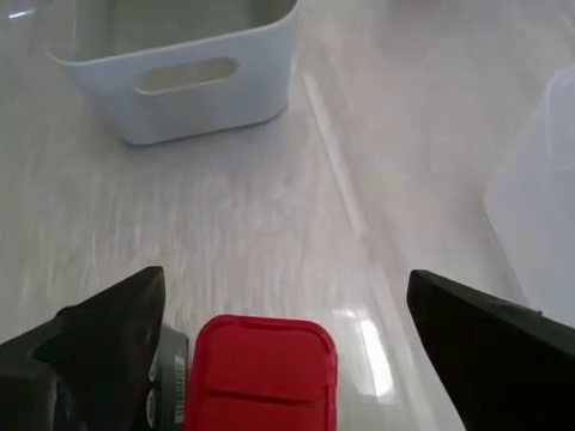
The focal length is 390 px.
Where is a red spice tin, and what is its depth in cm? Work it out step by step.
Location: (260, 368)
Opposite edges: (191, 372), (337, 372)
Size in pixels = 337 − 191 = 146 px
Physical size ≈ 4.9 cm
Depth = focal length × physical size / size in pixels = 390 × 4.9 / 146 = 13.1 cm
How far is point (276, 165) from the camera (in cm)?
25.9
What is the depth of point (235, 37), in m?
0.20
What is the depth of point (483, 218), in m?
0.23
